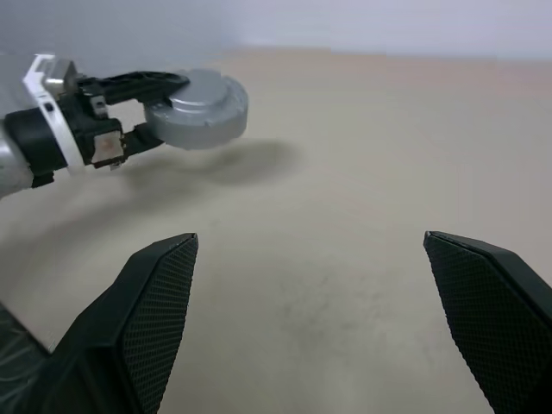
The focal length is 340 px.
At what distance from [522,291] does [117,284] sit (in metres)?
0.079

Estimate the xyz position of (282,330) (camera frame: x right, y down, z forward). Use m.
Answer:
(0.006, 0.074, 0.202)

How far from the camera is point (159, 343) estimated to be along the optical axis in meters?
0.072

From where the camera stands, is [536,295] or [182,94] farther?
[182,94]

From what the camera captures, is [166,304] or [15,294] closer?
[166,304]

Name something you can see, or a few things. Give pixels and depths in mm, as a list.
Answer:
- round grey metal assembly (197, 109): 267 mm

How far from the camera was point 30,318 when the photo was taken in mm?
235

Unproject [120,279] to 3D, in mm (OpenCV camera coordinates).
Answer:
(-31, 15, 70)

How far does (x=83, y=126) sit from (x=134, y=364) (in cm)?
22.6

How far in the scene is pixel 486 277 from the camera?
2.90 inches

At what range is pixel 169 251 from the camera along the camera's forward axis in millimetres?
83

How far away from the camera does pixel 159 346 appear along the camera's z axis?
72 millimetres

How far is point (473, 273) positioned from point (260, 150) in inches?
12.72

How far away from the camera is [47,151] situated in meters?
0.234

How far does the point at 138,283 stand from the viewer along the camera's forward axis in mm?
68

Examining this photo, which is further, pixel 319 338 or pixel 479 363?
pixel 319 338

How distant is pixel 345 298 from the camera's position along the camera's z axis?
0.215 metres

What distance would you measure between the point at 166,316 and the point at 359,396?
13.1 centimetres
